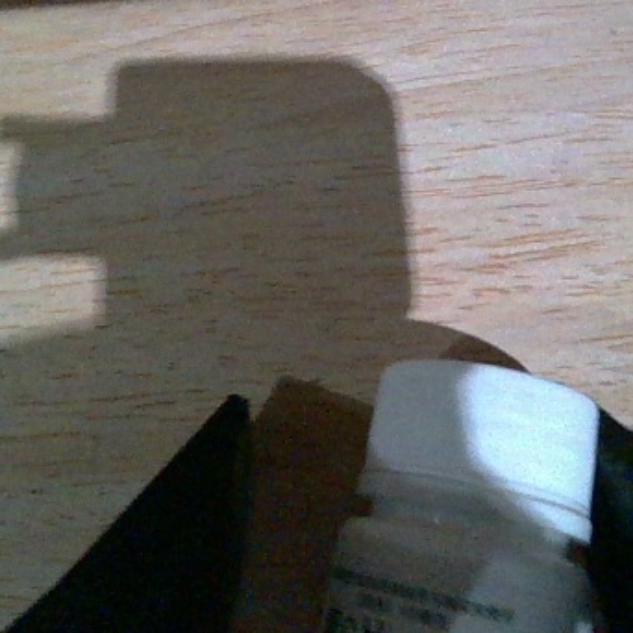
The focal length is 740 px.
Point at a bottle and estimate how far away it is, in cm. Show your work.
Position in the image: (458, 585)
Edge pixels: (343, 528), (589, 534)
Span in the image = √((589 − 343)² + (534 − 528)²) = 246 px
Actual span ≈ 2.7 cm
Distance from the camera = focal length × actual span / span in the image = 740 × 2.7 / 246 = 8.1 cm
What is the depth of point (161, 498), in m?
0.079
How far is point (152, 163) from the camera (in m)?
0.120
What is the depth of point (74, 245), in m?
0.115
